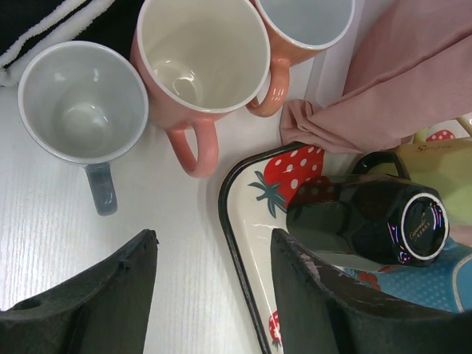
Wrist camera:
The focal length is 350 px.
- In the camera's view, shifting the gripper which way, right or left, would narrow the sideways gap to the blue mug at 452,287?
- right
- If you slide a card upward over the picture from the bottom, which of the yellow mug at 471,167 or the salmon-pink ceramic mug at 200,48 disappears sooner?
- the yellow mug
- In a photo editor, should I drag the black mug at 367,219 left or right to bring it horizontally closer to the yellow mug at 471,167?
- right
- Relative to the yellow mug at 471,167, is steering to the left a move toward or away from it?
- away from
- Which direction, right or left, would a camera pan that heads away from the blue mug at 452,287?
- left
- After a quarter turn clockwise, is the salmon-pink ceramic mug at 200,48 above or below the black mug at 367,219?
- above
